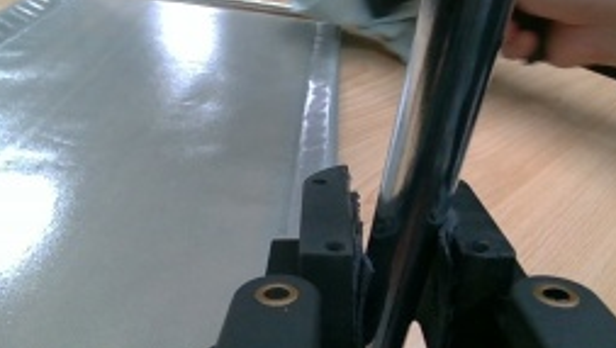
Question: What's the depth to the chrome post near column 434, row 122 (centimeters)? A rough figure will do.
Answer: 8 centimetres

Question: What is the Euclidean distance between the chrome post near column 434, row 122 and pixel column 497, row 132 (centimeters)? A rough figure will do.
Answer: 31 centimetres

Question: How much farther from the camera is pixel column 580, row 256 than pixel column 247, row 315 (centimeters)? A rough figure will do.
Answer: 19 centimetres

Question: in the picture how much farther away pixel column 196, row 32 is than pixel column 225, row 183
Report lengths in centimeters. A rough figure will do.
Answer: 18 centimetres

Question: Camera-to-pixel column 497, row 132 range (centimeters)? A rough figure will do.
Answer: 36 centimetres

